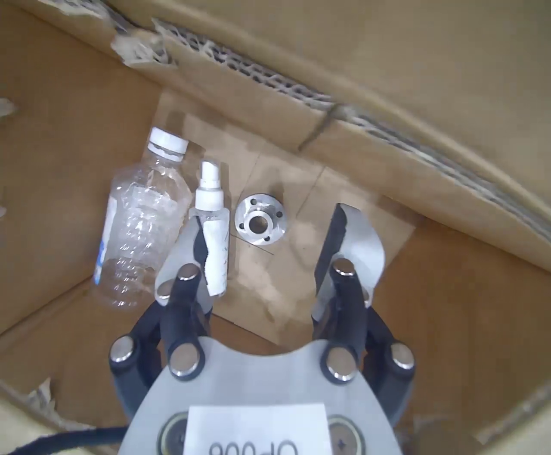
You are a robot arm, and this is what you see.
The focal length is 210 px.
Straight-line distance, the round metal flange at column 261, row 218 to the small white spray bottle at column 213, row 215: 1.9 inches.
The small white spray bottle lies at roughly 7.6 inches from the camera.
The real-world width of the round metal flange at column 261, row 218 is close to 2.1 inches.
